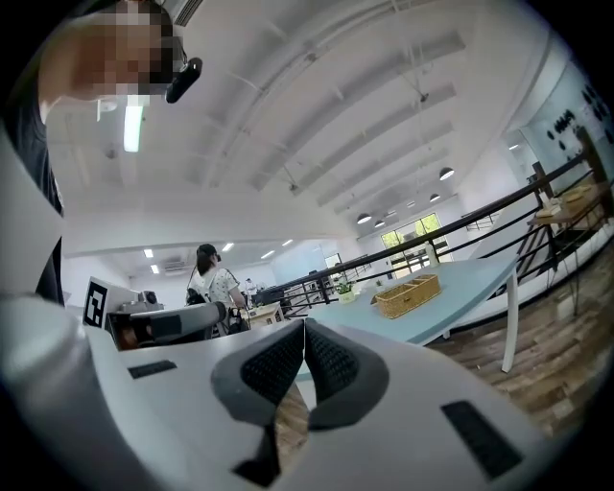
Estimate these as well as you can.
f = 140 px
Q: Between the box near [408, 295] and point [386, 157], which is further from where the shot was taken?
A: point [386, 157]
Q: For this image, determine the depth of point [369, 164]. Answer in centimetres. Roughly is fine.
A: 417 cm
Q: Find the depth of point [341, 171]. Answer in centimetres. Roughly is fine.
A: 418 cm
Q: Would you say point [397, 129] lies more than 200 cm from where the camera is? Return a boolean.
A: true
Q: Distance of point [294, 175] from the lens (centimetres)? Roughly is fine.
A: 384 cm
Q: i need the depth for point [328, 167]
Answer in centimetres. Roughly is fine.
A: 374 cm
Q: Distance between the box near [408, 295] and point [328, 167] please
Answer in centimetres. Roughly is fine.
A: 405 cm
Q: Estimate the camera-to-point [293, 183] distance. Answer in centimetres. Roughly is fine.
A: 295 cm
